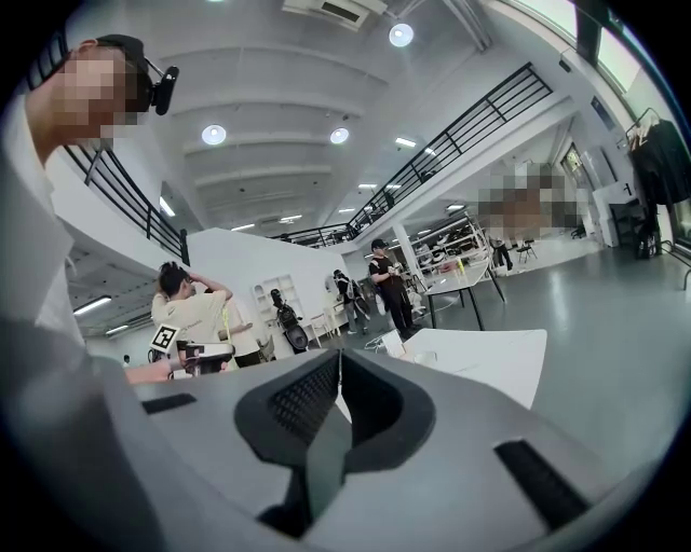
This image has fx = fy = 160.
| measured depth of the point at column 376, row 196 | 5.75 m |
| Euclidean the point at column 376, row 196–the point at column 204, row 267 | 5.87 m |
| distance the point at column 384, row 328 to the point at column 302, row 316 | 1.95 m |
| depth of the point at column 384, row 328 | 3.22 m |
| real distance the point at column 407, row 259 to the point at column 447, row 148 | 3.22 m |
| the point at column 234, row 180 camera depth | 5.17 m |
